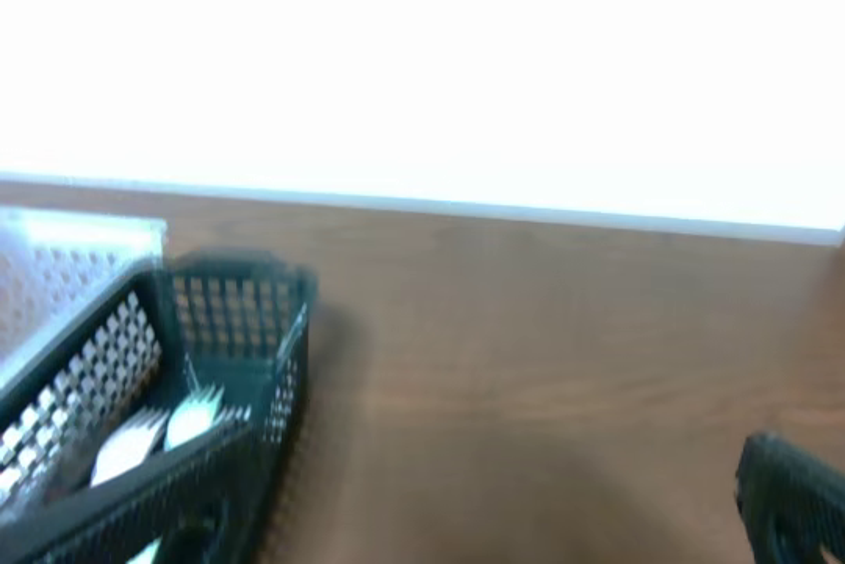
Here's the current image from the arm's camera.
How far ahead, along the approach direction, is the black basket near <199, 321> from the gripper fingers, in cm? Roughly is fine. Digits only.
25
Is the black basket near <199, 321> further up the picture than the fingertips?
yes
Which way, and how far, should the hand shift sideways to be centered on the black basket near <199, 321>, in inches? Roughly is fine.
left 9
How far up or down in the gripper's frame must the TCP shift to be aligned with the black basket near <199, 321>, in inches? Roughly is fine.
down 4
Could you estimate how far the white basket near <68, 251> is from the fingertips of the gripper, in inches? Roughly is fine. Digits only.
17
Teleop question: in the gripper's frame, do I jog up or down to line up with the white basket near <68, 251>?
down
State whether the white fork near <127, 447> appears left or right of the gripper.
left
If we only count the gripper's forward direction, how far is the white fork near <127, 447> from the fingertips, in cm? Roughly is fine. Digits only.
16
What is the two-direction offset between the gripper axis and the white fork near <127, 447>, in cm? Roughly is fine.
left 23, then down 15
